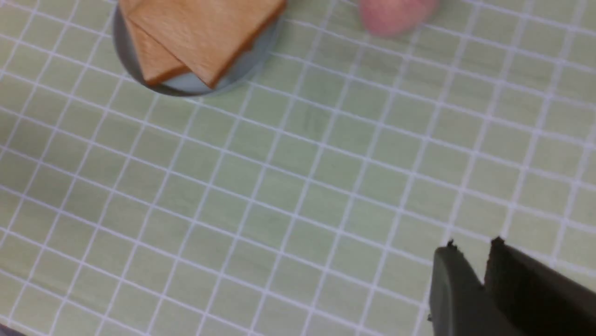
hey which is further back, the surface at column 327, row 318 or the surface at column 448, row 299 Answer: surface at column 327, row 318
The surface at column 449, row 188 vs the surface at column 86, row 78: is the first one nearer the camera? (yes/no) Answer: Yes
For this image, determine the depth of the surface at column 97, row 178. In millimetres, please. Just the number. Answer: 472
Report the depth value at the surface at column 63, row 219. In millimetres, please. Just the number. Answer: 468
